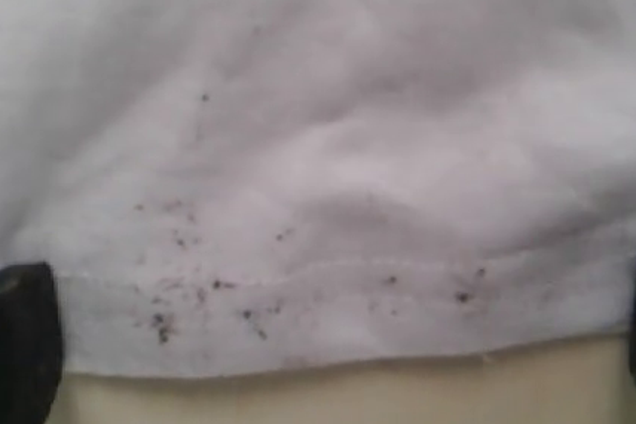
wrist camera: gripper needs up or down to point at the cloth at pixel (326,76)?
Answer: up
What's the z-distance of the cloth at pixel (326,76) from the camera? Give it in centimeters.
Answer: 11 cm
